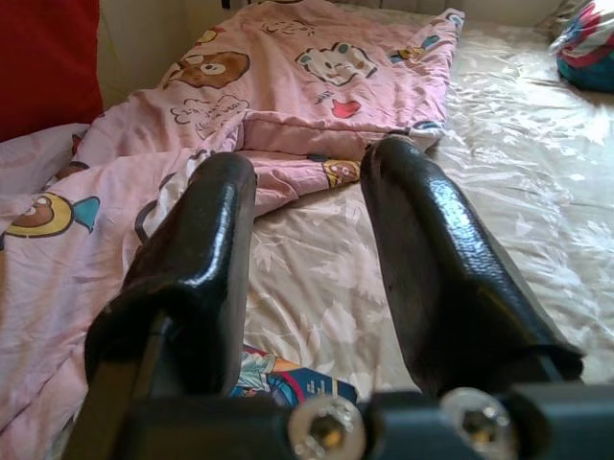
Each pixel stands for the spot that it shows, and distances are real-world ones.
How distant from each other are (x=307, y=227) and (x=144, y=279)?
444mm

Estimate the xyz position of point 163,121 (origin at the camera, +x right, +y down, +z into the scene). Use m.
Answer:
(-0.238, -0.178, 0.647)

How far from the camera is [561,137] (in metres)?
0.714

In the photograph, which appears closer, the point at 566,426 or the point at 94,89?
the point at 566,426

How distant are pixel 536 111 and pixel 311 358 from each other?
720 mm

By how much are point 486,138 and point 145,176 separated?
59.3 cm

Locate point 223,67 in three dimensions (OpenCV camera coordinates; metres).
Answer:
(-0.173, -0.339, 0.813)

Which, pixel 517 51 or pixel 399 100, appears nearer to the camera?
pixel 399 100

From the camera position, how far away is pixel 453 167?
2.086ft

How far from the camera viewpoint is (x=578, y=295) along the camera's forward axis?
45.7cm

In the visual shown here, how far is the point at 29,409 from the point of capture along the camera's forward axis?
324mm

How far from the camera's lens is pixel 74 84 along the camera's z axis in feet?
2.024

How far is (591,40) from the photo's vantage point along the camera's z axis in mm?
807

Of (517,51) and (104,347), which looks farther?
(517,51)

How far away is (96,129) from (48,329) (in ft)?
1.160

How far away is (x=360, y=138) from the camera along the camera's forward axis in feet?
1.921

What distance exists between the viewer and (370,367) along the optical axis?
1.253 ft

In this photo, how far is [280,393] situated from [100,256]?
9.21 inches

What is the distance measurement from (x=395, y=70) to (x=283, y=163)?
1.478 ft

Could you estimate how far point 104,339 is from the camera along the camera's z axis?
6.6 centimetres

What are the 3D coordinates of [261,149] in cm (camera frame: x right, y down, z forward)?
(-6.5, -11.8, 58.6)

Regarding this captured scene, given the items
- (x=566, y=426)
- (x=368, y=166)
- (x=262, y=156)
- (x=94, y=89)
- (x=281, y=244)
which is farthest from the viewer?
(x=94, y=89)

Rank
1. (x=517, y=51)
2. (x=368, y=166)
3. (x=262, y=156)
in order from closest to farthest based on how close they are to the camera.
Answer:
(x=368, y=166) → (x=262, y=156) → (x=517, y=51)
